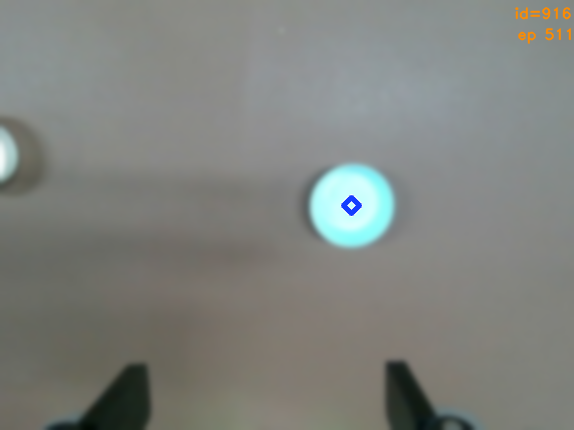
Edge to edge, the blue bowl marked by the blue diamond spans 12 centimeters.
